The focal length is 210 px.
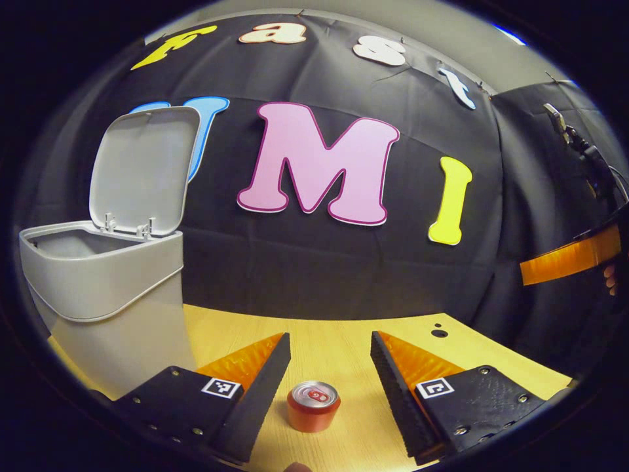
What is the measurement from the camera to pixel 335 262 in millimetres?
524

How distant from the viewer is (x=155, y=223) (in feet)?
0.737

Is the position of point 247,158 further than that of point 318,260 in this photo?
No

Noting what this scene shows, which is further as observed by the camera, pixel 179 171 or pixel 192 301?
pixel 192 301

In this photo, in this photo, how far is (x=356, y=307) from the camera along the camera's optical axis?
1.870 feet

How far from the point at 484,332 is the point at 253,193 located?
102.2 cm

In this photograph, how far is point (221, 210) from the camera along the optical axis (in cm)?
45.4

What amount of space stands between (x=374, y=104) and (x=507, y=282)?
2.846ft

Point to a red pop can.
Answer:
[312,406]

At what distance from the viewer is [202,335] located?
1.286 feet

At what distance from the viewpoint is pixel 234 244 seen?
18.81 inches

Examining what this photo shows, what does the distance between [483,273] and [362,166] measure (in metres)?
0.656

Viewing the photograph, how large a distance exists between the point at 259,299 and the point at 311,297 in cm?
14.2

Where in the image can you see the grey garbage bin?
[106, 288]

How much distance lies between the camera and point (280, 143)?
1.424 feet

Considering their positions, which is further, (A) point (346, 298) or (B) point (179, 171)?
(A) point (346, 298)

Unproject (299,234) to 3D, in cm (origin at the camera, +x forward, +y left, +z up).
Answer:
(49.2, 3.6, 0.4)

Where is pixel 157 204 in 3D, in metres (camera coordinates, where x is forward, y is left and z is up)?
(0.222, 0.211, 0.048)

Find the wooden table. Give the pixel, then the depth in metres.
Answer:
(336,341), 0.461 metres

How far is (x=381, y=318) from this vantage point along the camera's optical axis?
59.1cm
